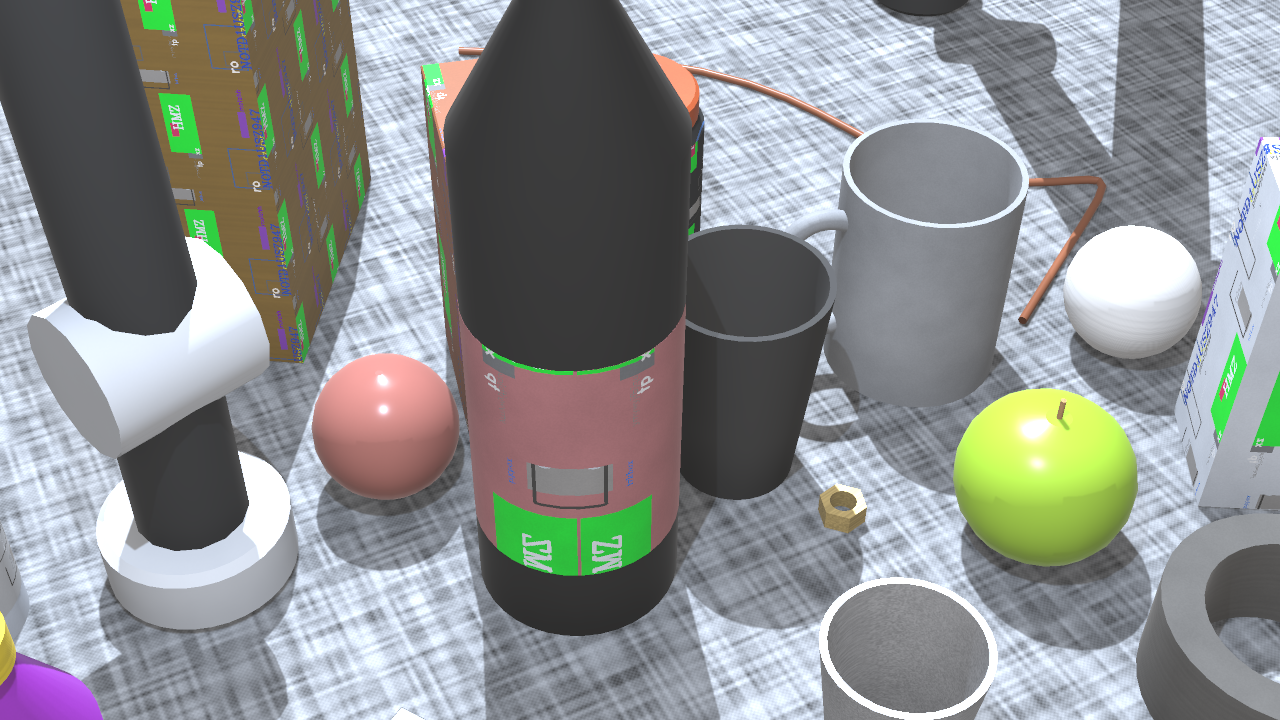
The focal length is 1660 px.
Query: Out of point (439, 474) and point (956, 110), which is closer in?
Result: point (439, 474)
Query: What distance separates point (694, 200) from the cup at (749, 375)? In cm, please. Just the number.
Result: 16.8
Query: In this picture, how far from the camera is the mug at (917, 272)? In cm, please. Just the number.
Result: 76.0
